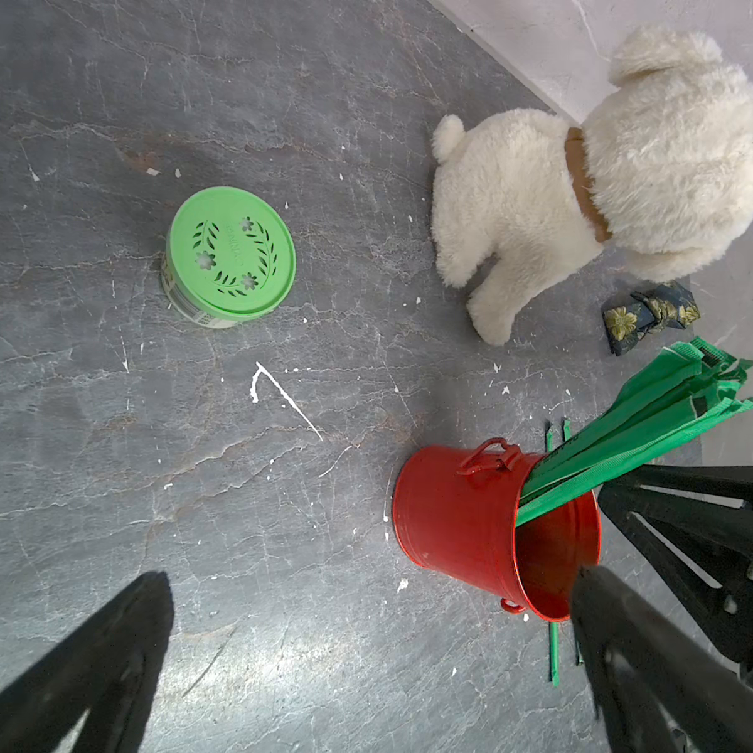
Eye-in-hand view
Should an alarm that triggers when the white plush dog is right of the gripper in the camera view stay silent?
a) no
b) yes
a) no
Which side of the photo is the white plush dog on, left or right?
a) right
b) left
a) right
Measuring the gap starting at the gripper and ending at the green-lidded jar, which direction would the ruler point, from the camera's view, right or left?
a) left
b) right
a) left
